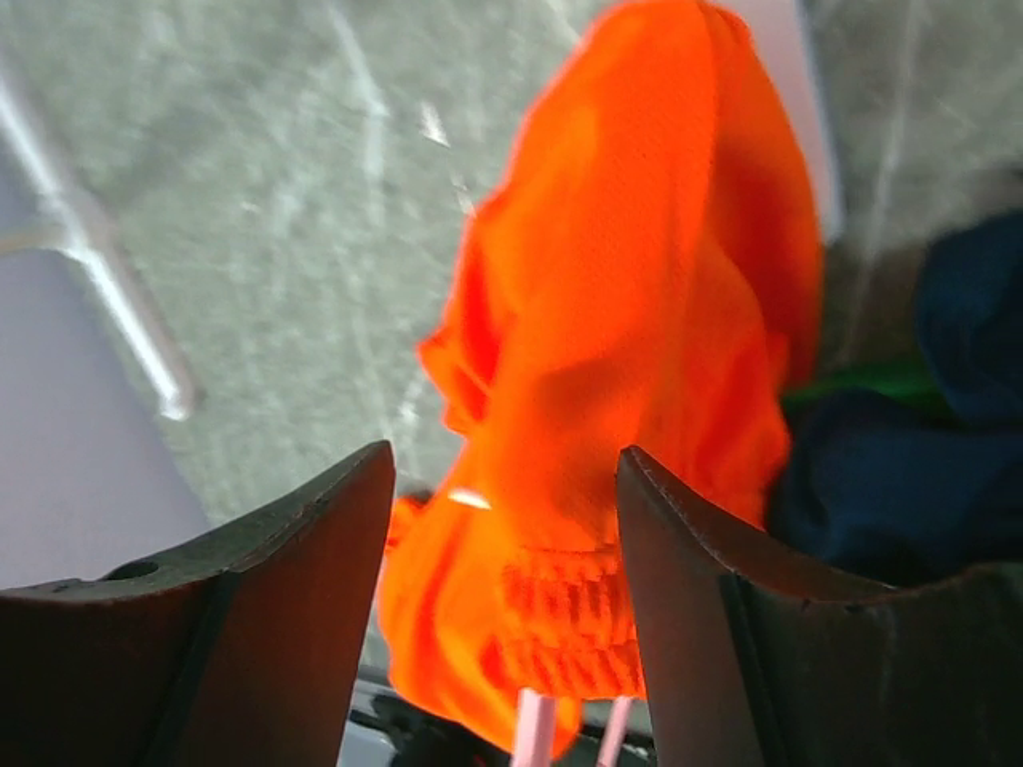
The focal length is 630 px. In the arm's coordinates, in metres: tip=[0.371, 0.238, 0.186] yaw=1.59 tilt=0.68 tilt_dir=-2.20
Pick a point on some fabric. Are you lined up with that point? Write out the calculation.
Fabric: at (633, 304)
Where the gripper would land if it went straight down: (539, 426)
Error right in the image ≈ 0.013 m
Error up in the image ≈ 0.028 m
Image right, in the arm's axes = (cos(yaw), sin(yaw)) = (cos(1.59), sin(1.59)) = (-0.019, 1.000)
Image up, in the arm's axes = (-sin(yaw), cos(yaw)) = (-1.000, -0.019)
Move = error right × image right + error up × image up = 0.013 × (-0.019, 1.000) + 0.028 × (-1.000, -0.019) = (-0.028, 0.012) m
Goal = tip + move = (0.371, 0.238) + (-0.028, 0.012) = (0.343, 0.250) m
Length of the move = √((-0.028)² + 0.012²) = 0.030 m
Lined up (within 0.02 m)? 0.030 ≥ 0.02, so no
